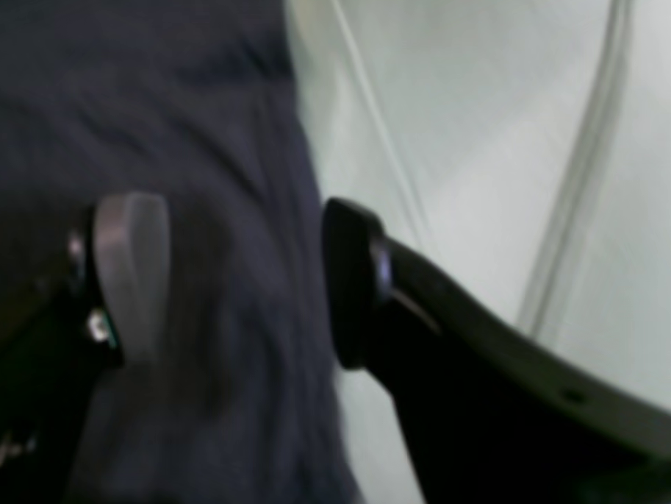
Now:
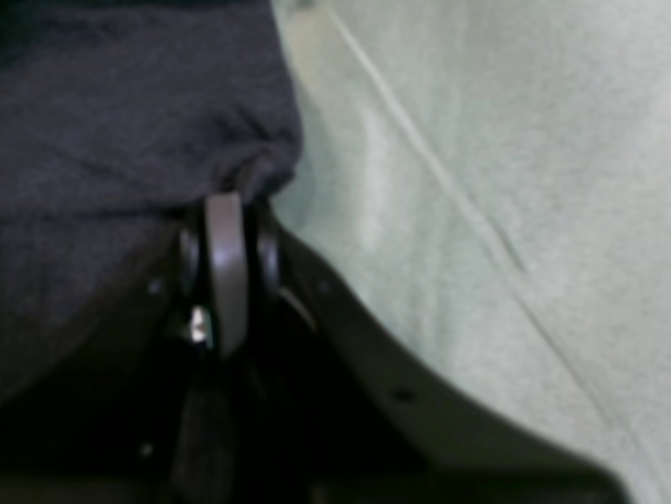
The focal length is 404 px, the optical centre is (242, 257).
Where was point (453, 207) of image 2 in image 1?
[391, 172]
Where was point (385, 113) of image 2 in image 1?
[360, 95]
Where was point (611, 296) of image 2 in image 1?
[474, 244]
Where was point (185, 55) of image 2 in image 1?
[216, 15]
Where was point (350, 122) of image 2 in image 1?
[334, 97]
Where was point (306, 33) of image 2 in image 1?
[314, 17]
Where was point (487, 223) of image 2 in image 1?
[411, 186]
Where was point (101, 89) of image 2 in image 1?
[143, 32]
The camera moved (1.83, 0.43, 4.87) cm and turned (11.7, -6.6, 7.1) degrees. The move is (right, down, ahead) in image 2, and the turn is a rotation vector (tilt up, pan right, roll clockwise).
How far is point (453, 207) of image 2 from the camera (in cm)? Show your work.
Match in image 1: (391, 172)
Lens distortion: small
Corrected for the turn = (391, 172) rotated by (-11.7, 6.6, -7.1) degrees = (435, 233)
Parallax in y = 233 - 207 = 26 px
Pixels from centre = 233 - 257 = -24 px
Depth = (focal length * move down - pixels from centre * move ahead) / parallax = (404 * 0.43 - (-24) * 4.87) / 26 = (173.72 - (-116.88)) / 26 = 290.6 / 26 = 11.2 cm
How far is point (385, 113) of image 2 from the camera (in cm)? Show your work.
Match in image 1: (360, 95)
Lens distortion: small
Corrected for the turn = (360, 95) rotated by (-11.7, 6.6, -7.1) degrees = (388, 165)
Parallax in y = 165 - 113 = 52 px
Pixels from centre = 165 - 257 = -92 px
Depth = (focal length * move down - pixels from centre * move ahead) / parallax = (404 * 0.43 - (-92) * 4.87) / 52 = (173.72 - (-448.04)) / 52 = 621.76 / 52 = 12.0 cm
